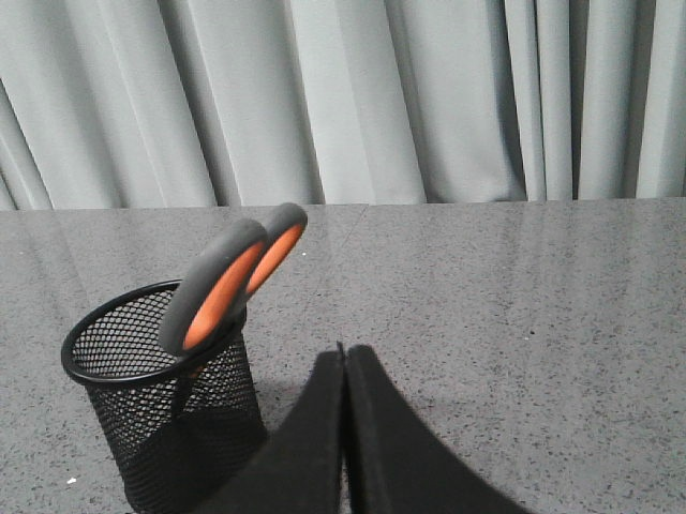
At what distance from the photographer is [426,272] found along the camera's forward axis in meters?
0.472

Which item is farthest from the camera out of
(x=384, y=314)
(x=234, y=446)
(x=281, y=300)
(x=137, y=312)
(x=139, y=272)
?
(x=139, y=272)

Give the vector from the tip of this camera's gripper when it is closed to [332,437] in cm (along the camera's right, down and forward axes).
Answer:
(-0.3, -0.4, -3.9)

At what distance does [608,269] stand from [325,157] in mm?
347

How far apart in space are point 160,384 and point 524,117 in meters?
0.484

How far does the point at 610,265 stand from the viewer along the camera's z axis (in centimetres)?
44.3

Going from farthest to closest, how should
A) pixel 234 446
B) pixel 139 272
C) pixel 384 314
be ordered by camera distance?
pixel 139 272 → pixel 384 314 → pixel 234 446

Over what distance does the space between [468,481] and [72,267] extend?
60.6 centimetres

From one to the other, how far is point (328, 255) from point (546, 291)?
0.210 metres

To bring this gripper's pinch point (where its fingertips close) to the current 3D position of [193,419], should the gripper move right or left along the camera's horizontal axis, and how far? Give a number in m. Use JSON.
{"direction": "left", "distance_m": 0.072}

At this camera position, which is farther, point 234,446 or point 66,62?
point 66,62

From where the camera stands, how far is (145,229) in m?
0.661

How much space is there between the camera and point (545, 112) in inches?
22.35

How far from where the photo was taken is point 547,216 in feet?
1.777

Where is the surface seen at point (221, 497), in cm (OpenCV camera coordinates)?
(-1.5, 3.0, 6.4)

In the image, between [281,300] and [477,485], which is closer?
[477,485]

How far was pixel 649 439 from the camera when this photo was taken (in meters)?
0.279

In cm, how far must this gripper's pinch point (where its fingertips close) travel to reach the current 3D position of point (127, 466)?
19.1

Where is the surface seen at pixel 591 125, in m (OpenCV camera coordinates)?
(0.264, -0.130, 0.572)

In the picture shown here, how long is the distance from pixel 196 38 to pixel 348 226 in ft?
0.925

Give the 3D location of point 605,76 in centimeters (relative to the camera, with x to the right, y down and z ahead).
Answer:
(26.7, -17.5, 54.8)

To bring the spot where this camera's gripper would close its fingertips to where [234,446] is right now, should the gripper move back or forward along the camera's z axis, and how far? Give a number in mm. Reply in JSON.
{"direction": "forward", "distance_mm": 150}

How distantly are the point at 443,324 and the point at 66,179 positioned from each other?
62.8 cm

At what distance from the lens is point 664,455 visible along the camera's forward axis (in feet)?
0.882

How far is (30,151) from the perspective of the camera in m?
0.771

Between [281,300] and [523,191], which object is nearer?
[281,300]

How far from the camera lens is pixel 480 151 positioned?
0.623 meters
